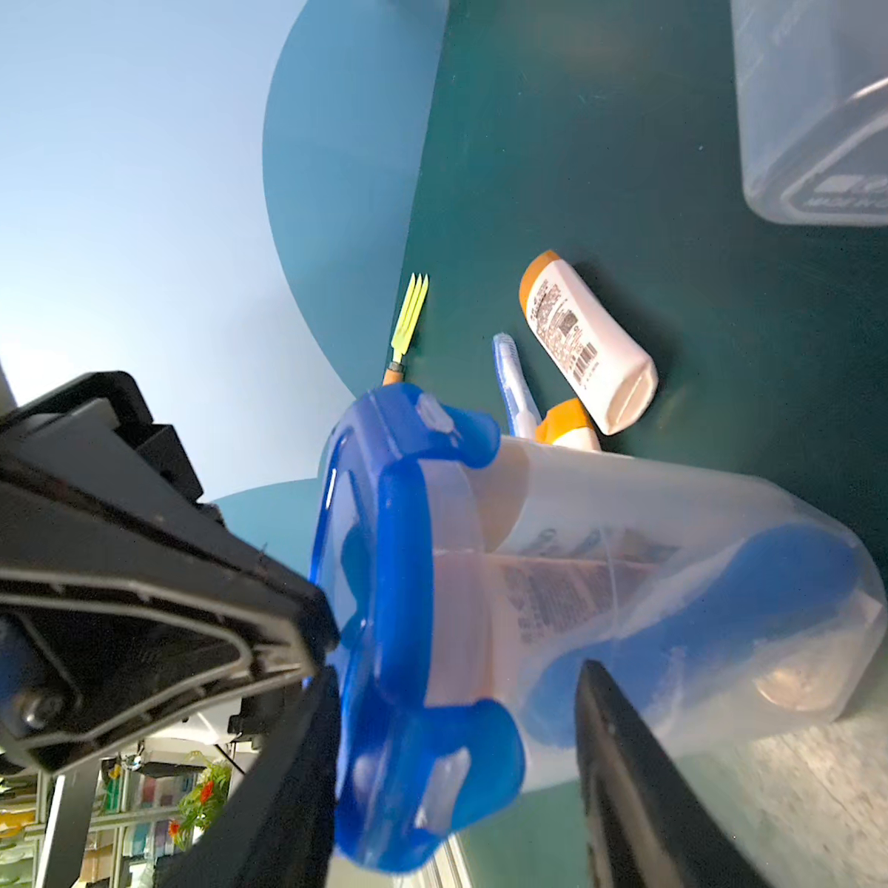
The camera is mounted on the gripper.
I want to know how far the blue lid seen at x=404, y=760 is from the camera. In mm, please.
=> around 79 mm
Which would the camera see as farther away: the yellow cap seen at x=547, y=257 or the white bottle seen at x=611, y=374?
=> the yellow cap
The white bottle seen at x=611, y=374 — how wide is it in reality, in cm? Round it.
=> around 4 cm
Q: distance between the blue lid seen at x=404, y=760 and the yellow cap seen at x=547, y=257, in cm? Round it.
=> around 27 cm
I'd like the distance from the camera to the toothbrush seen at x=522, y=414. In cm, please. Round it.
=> around 31 cm
